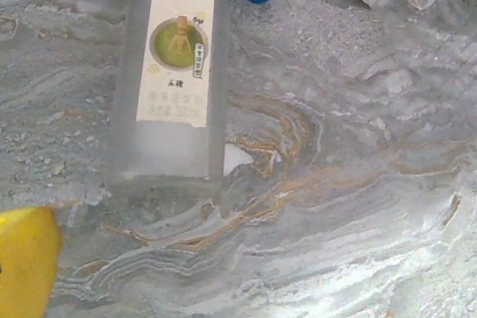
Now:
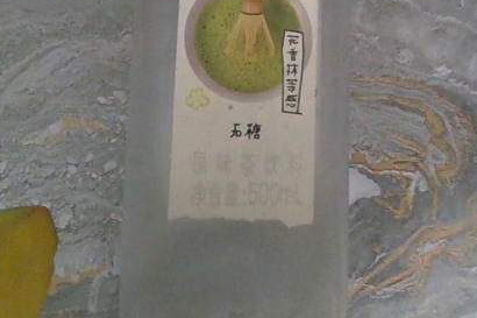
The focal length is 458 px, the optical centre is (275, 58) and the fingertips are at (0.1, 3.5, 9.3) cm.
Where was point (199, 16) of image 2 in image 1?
[156, 34]
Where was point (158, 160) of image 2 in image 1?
[133, 94]
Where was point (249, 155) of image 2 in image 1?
[176, 94]
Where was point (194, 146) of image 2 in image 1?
[151, 89]
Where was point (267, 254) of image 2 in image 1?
[183, 138]
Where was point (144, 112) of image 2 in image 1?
[127, 74]
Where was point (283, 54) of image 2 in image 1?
[194, 52]
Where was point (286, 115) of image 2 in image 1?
[195, 78]
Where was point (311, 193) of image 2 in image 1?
[205, 113]
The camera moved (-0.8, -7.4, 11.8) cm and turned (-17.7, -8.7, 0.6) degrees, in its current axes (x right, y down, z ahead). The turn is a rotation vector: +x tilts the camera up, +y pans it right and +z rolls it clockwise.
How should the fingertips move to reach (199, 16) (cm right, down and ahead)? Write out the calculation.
In image 1: (156, 34)
Lens distortion: small
With the camera's turn undone = (156, 34) rotated by (17.7, 8.7, -0.6) degrees = (222, -111)
Shift in y = -111 - 16 = -127 px
Pixels from centre = -111 - 58 = -169 px
Depth = (focal length * move down - pixels from centre * move ahead) / shift = (458 * (-7.4) - (-169) * 11.8) / (-127) = (-3389.2 - (-1994.2)) / (-127) = -1395 / (-127) = 11.0 cm
Right of the camera = (x - centre x) * depth / focal length = (199 - 275) * 11.0 / 458 = -1.8 cm
Down from the camera = (y - centre y) * depth / focal length = (16 - 58) * 11.0 / 458 = -1.0 cm
Offset = (right, down, depth) - fingertips = (-1.8, -1.0, 11.0) - (0.1, 3.5, 9.3) = (-1.9, -4.5, 1.7) cm
Would the fingertips close on that exact spot? no
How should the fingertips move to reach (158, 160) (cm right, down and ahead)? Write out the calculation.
In image 1: (133, 94)
Lens distortion: small
With the camera's turn undone = (133, 94) rotated by (17.7, 8.7, -0.6) degrees = (204, -47)
Shift in y = -47 - 160 = -207 px
Pixels from centre = -47 - 58 = -105 px
Depth = (focal length * move down - pixels from centre * move ahead) / shift = (458 * (-7.4) - (-105) * 11.8) / (-207) = (-3389.2 - (-1239)) / (-207) = -2150.2 / (-207) = 10.4 cm
Right of the camera = (x - centre x) * depth / focal length = (158 - 275) * 10.4 / 458 = -2.7 cm
Down from the camera = (y - centre y) * depth / focal length = (160 - 58) * 10.4 / 458 = 2.3 cm
Offset = (right, down, depth) - fingertips = (-2.7, 2.3, 10.4) - (0.1, 3.5, 9.3) = (-2.8, -1.2, 1.1) cm
Would the fingertips close on that exact spot? maybe
